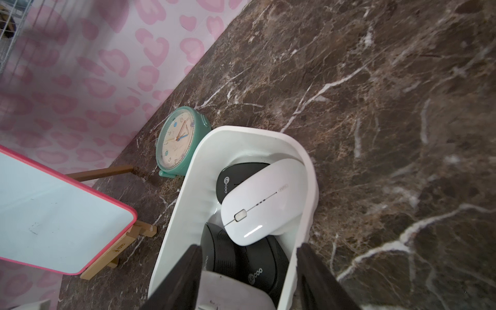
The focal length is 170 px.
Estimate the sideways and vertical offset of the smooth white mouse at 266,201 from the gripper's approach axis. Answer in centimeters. right by 2.0 cm, down by 3.2 cm
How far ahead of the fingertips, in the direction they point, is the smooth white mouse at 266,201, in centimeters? roughly 7.8 cm
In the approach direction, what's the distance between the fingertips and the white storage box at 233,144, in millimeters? roughly 155 mm
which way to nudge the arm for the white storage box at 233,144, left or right left
